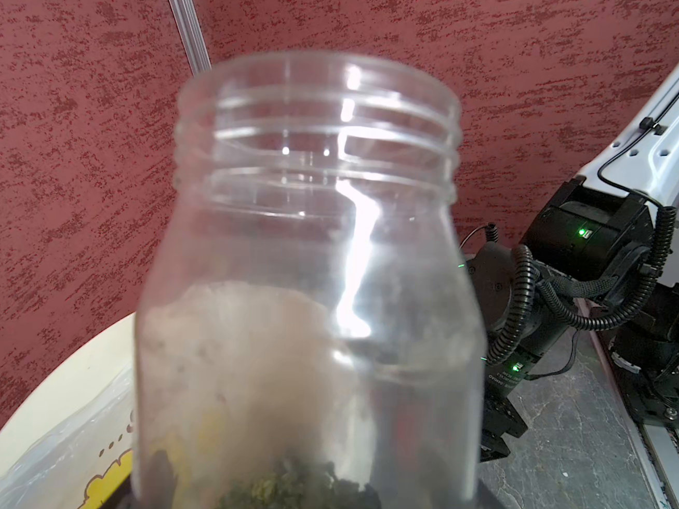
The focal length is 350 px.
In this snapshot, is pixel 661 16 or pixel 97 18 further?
pixel 661 16

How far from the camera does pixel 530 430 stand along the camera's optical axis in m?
0.494

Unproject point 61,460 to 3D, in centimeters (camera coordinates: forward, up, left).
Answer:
(22.2, -13.8, 19.9)

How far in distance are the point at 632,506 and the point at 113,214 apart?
2.577 feet

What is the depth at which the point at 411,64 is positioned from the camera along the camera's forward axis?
707mm

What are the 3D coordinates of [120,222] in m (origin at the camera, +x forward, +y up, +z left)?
(0.567, 0.053, 0.382)

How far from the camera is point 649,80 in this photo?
655 mm

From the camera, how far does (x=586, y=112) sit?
2.279 feet

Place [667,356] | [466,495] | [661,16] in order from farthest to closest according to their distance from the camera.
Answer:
[661,16]
[667,356]
[466,495]

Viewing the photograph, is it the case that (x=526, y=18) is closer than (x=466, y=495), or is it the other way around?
(x=466, y=495)

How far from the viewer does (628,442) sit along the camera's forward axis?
1.561 ft

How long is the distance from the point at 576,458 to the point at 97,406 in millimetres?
541

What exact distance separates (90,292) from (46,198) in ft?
0.481

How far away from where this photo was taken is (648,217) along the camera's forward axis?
30.4 centimetres

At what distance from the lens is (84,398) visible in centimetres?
26.5

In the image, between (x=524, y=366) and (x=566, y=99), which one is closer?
(x=524, y=366)

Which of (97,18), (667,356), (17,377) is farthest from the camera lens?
(97,18)

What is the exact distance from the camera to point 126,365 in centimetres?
30.0

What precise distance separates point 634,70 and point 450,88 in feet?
0.911

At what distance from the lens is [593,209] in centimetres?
31.9

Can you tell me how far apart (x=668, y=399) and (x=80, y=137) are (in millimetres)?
877

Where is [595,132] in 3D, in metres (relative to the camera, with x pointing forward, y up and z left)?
(0.707, 0.205, -0.456)

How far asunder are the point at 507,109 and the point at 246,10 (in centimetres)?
54.6
